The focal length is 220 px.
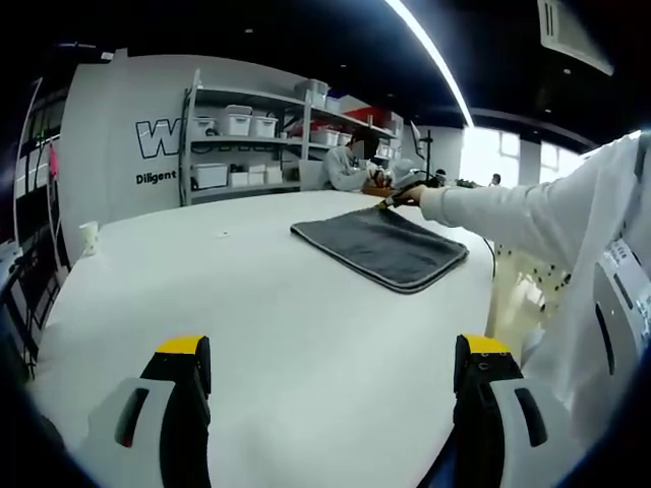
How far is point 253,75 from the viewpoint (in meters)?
2.25

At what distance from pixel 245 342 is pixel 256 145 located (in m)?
3.10

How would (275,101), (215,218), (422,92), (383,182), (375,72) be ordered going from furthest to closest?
(422,92), (375,72), (275,101), (383,182), (215,218)

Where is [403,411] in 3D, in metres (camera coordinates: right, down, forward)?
(0.062, 0.139, 0.132)

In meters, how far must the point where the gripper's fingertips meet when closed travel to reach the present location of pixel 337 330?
0.12

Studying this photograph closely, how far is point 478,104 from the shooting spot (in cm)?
342.1

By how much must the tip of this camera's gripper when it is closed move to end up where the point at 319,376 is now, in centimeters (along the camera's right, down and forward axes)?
(-0.6, 7.1, 4.6)

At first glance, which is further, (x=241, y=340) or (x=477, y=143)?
(x=477, y=143)

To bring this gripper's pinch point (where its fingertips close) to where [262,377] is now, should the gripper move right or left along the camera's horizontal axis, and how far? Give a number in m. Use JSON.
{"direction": "left", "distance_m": 0.058}

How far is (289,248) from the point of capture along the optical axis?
46.3cm

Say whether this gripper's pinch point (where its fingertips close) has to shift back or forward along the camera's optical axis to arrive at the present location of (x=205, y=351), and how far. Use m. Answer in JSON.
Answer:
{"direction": "back", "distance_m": 0.032}

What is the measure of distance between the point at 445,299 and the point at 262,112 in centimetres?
324.4

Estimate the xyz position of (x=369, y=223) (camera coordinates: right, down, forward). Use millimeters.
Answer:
(116, -60, 609)

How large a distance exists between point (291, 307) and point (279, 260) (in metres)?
0.15

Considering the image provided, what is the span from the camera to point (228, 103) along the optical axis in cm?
204.4

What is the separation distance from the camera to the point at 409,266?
377mm

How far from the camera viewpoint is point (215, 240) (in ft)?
1.58

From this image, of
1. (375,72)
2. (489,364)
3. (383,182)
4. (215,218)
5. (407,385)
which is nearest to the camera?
(489,364)

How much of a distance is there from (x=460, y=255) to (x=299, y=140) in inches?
102.70

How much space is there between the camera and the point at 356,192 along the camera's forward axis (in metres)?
1.59

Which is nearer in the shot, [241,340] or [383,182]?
[241,340]

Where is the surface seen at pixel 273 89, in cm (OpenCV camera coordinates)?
(-85.2, -233.8, 257.2)

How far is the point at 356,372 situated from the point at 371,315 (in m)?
0.10

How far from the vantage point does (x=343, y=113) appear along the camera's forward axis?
387.5cm

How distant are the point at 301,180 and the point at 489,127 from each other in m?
5.77

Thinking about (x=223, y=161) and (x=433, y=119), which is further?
(x=433, y=119)

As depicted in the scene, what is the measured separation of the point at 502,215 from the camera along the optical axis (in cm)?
31.5
